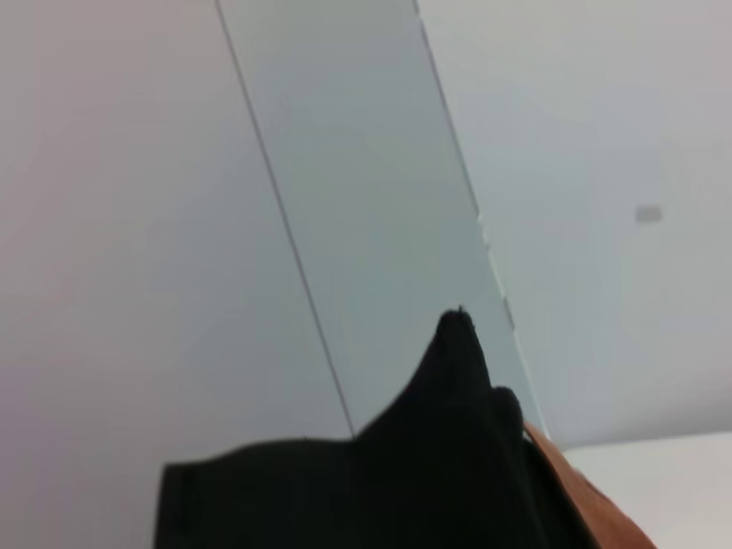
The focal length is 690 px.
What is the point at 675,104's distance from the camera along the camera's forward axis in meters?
0.91

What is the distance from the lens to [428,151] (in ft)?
3.00

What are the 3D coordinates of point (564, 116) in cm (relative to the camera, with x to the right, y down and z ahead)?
(27.9, -21.9, 94.9)

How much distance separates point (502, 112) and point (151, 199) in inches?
24.17

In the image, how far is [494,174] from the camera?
98.4cm

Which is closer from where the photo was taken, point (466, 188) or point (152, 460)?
point (152, 460)

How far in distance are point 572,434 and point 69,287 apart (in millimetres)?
773

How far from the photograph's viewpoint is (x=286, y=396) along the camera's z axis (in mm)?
574

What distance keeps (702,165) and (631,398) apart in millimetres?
326

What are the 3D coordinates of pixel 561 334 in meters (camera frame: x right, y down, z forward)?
(0.286, 0.080, 0.987)

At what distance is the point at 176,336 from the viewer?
0.49 meters

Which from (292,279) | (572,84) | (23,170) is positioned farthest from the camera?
(572,84)

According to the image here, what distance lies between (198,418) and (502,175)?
0.63m

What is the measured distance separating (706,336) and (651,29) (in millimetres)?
409

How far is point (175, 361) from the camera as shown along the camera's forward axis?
48.7 centimetres

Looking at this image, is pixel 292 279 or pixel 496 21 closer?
pixel 292 279

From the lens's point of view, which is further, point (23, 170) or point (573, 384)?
point (573, 384)

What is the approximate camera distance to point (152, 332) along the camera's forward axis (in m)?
0.47

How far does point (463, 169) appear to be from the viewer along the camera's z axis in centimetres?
98.8

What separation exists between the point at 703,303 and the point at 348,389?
55.6 cm

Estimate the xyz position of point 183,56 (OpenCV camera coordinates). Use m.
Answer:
(-0.138, -0.175, 0.554)

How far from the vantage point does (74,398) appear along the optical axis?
0.42m

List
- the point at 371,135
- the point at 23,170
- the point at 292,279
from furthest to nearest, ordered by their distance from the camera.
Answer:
the point at 371,135
the point at 292,279
the point at 23,170
